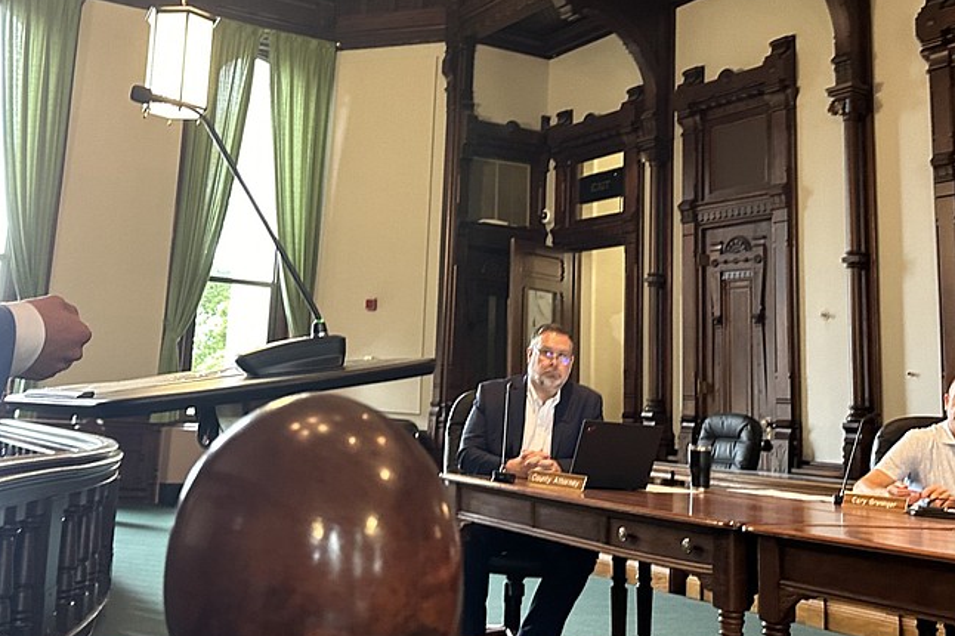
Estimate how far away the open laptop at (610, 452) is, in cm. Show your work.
Opposite edges: (573, 456), (657, 455)
True span ≈ 27.3 cm
Span in pixels = √((657 − 573)² + (456 − 455)²) = 84 px
Focal length ≈ 1070 px
Distance from the camera = focal length × true span ÷ span in pixels = 1070 × 27.3 ÷ 84 = 347.8 cm
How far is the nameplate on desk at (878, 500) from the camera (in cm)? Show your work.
Opposite edges: (843, 499), (907, 505)
True span ≈ 20.9 cm
Span in pixels = √((907 − 843)² + (505 − 499)²) = 64 px
Distance from the camera = focal length × true span ÷ span in pixels = 1070 × 20.9 ÷ 64 = 349.4 cm
